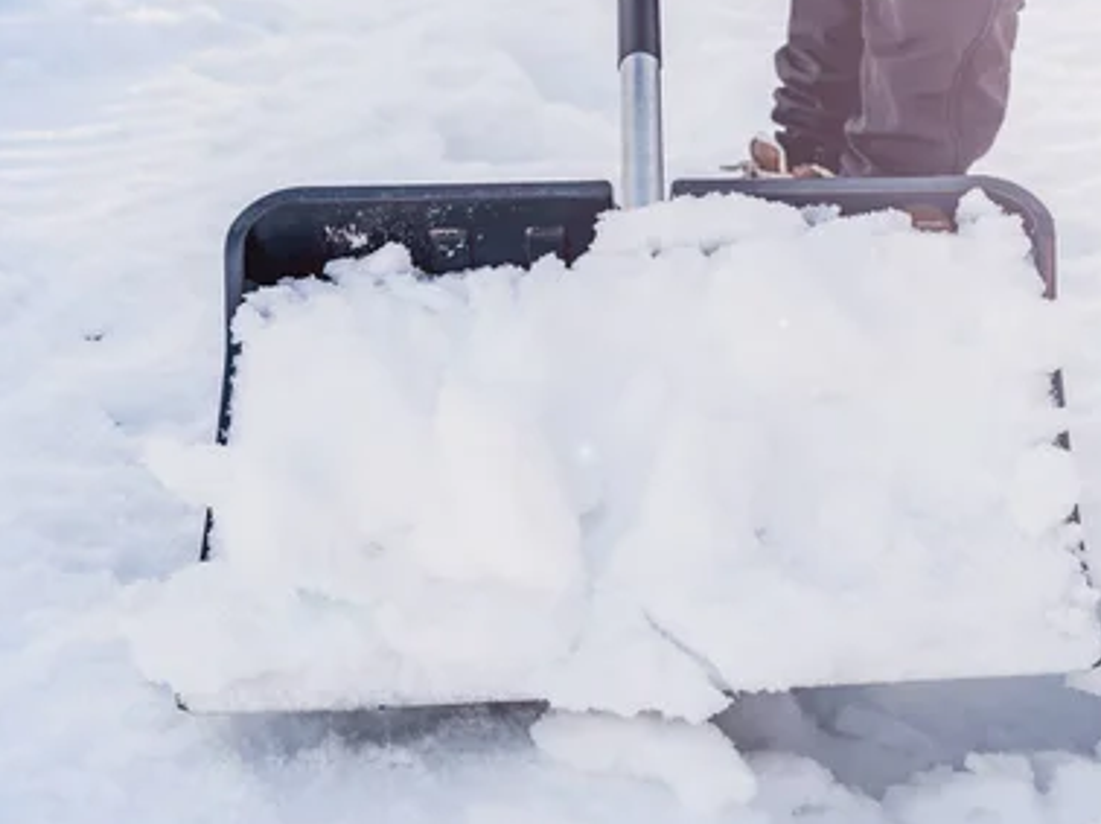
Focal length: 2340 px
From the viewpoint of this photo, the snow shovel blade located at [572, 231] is 1.42 metres away.
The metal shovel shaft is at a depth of 1.45 metres.
